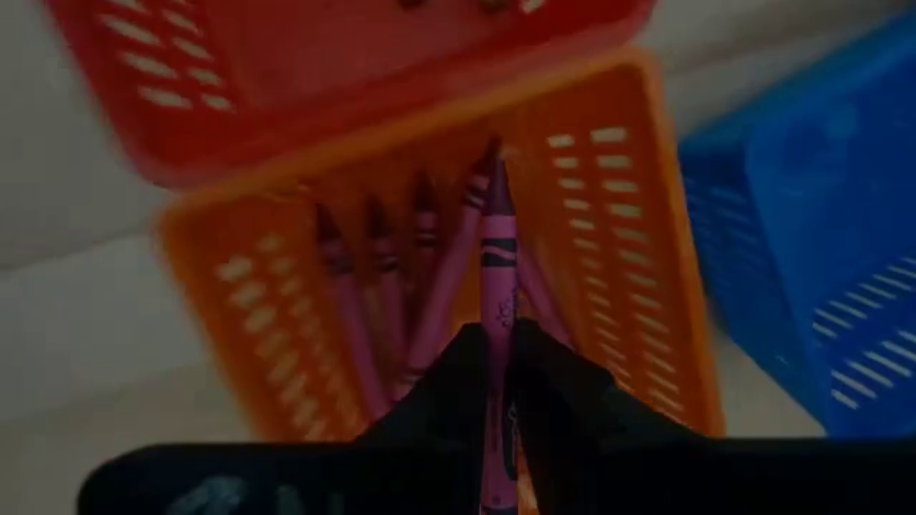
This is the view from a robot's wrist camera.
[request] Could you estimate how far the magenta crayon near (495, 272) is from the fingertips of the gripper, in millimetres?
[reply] 22 millimetres
